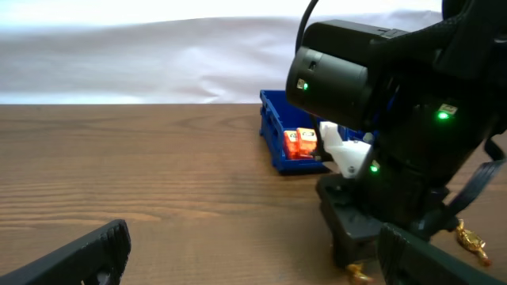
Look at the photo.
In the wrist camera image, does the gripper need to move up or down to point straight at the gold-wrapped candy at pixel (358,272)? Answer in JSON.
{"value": "down"}

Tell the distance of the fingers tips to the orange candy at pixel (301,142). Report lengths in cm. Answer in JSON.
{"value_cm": 31.3}

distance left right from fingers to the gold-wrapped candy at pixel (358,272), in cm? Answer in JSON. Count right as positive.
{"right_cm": 10.5}

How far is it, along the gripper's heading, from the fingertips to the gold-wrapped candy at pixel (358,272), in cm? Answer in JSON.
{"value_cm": 10.9}

